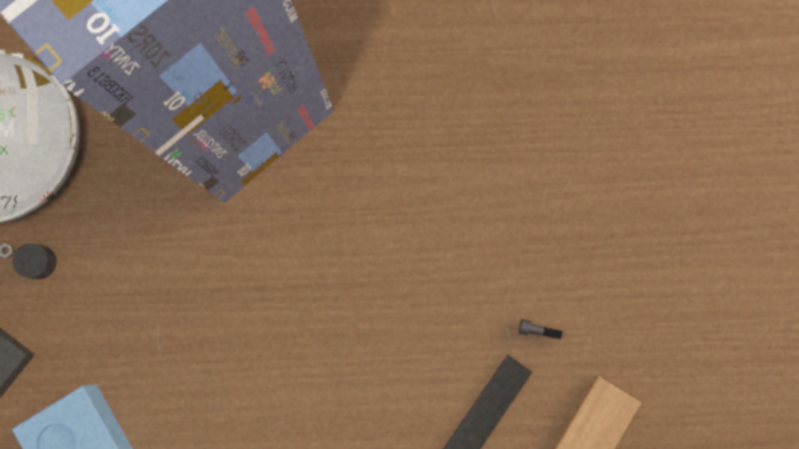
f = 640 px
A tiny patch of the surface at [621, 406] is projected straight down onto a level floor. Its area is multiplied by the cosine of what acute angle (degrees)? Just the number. 0
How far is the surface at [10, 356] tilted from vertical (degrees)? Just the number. 90
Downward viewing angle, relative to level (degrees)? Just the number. 79
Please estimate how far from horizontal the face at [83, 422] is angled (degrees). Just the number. 0
